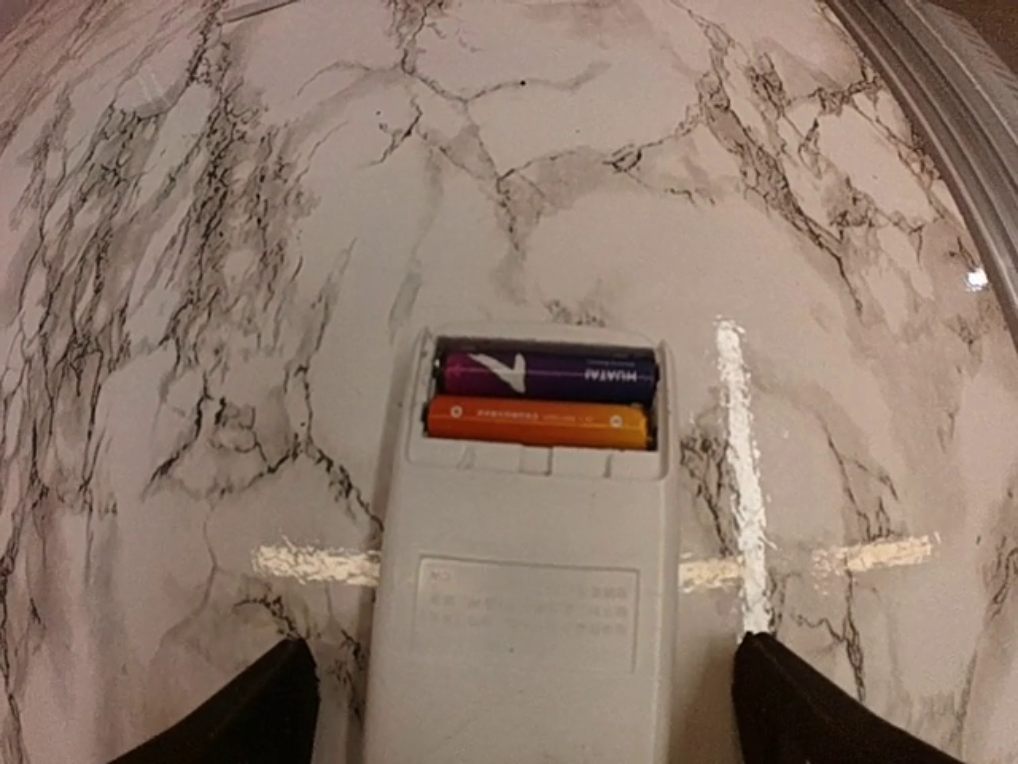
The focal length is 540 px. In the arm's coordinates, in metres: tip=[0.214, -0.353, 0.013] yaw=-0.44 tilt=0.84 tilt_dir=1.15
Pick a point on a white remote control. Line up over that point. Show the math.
White remote control: pixel (525, 589)
Where the gripper would land: (524, 673)
Offset right in the picture ≈ 0.001 m
Offset up in the picture ≈ 0.016 m
Picture right, in the arm's axes = (cos(yaw), sin(yaw)) = (cos(-0.44), sin(-0.44)) = (0.905, -0.426)
Picture up, in the arm's axes = (-sin(yaw), cos(yaw)) = (0.426, 0.905)
Move = offset right * picture right + offset up * picture up = 0.001 * (0.905, -0.426) + 0.016 * (0.426, 0.905) = (0.008, 0.014) m
New position = tip + move = (0.214, -0.353) + (0.008, 0.014) = (0.222, -0.339) m
Distance to move = sqrt(0.008^2 + 0.014^2) = 0.016 m
Lined up before the move (within 0.02 m)? 0.016 < 0.02, so yes
